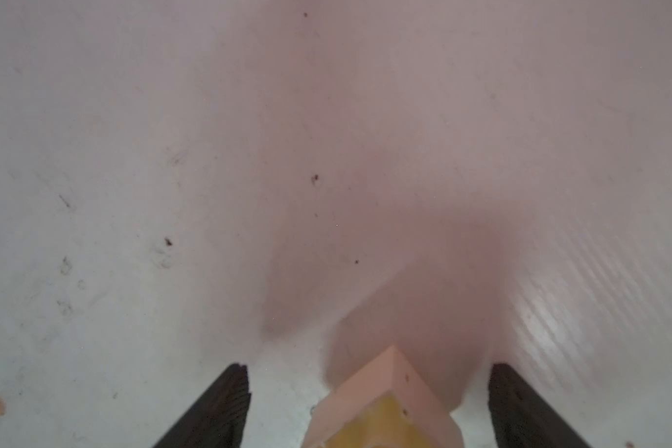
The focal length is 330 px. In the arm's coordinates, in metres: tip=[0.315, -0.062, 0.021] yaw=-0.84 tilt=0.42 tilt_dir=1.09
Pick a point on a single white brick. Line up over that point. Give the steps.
Single white brick: pixel (385, 415)
Where the gripper would land: (360, 382)
Error right in the image ≈ 0.008 m
Error up in the image ≈ 0.000 m
Image right, in the arm's axes = (cos(yaw), sin(yaw)) = (cos(-0.84), sin(-0.84)) = (0.667, -0.745)
Image up, in the arm's axes = (-sin(yaw), cos(yaw)) = (0.745, 0.667)
Move = error right × image right + error up × image up = 0.008 × (0.667, -0.745) + 0.000 × (0.745, 0.667) = (0.005, -0.006) m
Goal = tip + move = (0.315, -0.062) + (0.005, -0.006) = (0.320, -0.068) m
Distance to move = √(0.005² + (-0.006)²) = 0.008 m
Already lined up (within 0.02 m)? 0.008 < 0.02, so yes
